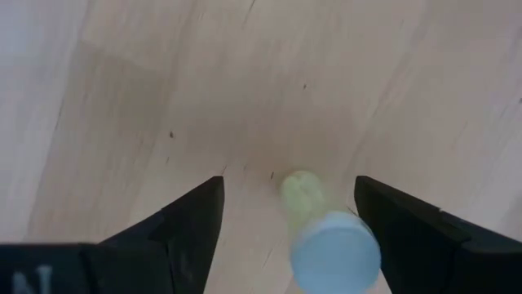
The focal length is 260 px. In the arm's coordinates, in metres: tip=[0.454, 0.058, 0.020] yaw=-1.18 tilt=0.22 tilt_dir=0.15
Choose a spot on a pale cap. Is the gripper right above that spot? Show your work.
Pale cap: pixel (334, 248)
Going straight down, the gripper lands at: (284, 188)
Error right in the image ~ 0.009 m
Error up in the image ~ -0.006 m
Image right, in the arm's axes = (cos(yaw), sin(yaw)) = (cos(-1.18), sin(-1.18)) = (0.381, -0.925)
Image up, in the arm's axes = (-sin(yaw), cos(yaw)) = (0.925, 0.381)
Move = error right * image right + error up * image up = 0.009 * (0.381, -0.925) + (-0.006) * (0.925, 0.381) = (-0.002, -0.011) m
Target = tip + move = (0.454, 0.058) + (-0.002, -0.011) = (0.452, 0.047) m
Distance to move = sqrt((-0.002)**2 + (-0.011)**2) = 0.011 m
Lined up (within 0.02 m)? 0.011 < 0.02, so yes
